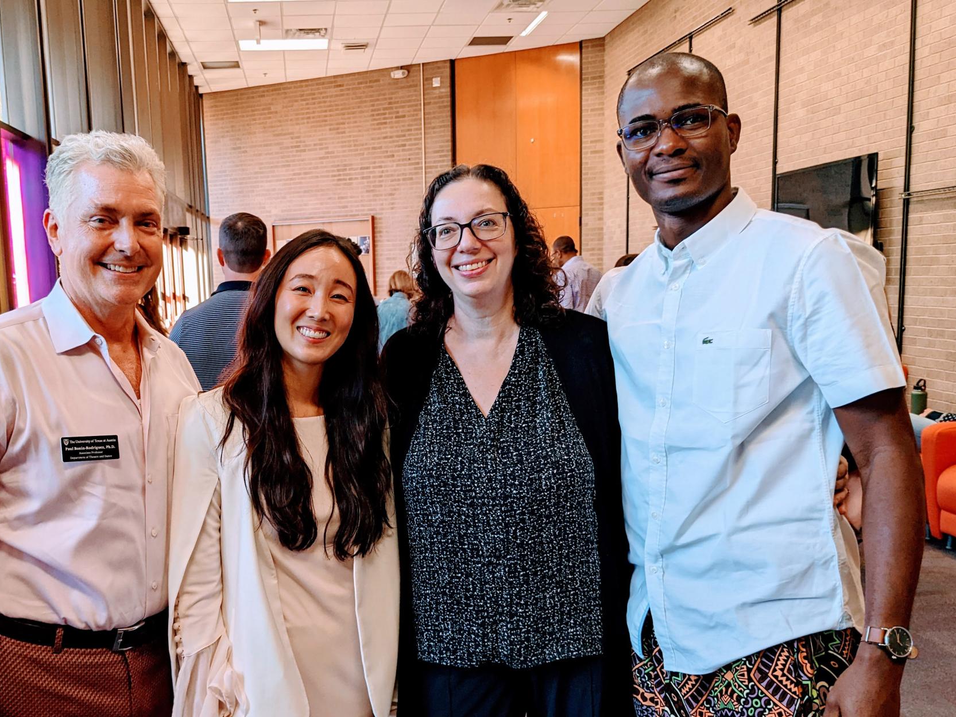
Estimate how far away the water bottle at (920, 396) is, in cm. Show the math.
Edge pixels: (919, 378), (918, 415)
True span ≈ 29.4 cm
Span in the image = sqrt((919 - 918)^2 + (415 - 378)^2) = 37 px
Focal length ≈ 850 px
Depth = focal length * true span / span in the image = 850 * 29.4 / 37 = 675.4 cm
